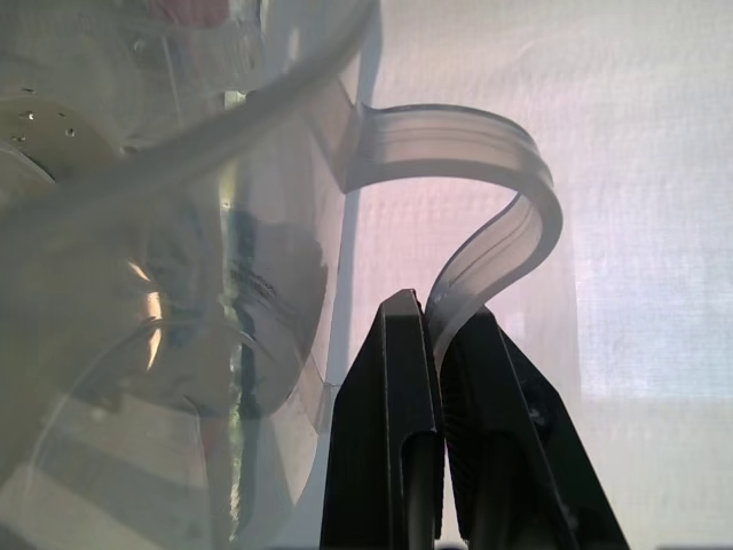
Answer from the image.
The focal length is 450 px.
Tell me how far it is between the spot at pixel (497, 230) and the spot at pixel (464, 336). Use cm. Just the number.

2

In this photo, does the spot at pixel (544, 379) lie less than 3 cm from the point the shot was taken from? Reply YES or NO.

NO.

Work out how far the spot at pixel (544, 379) is from the spot at pixel (435, 322). Use cm. Just the number.

2

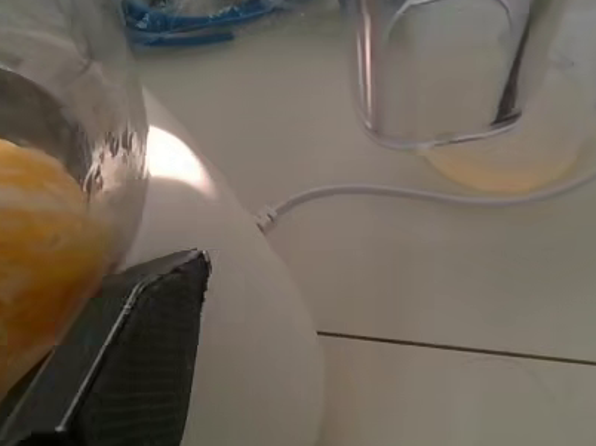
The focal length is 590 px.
Tell me how far it is between the spot at pixel (94, 301) and the spot at pixel (157, 334). Use cm. Just the number.

1

In this photo, does the spot at pixel (110, 310) lie less than 3 cm from the point the shot was taken from? Reply YES or NO.

NO.

Work out how far the spot at pixel (57, 388) is from the spot at pixel (101, 291). Use cm. Just the number.

2

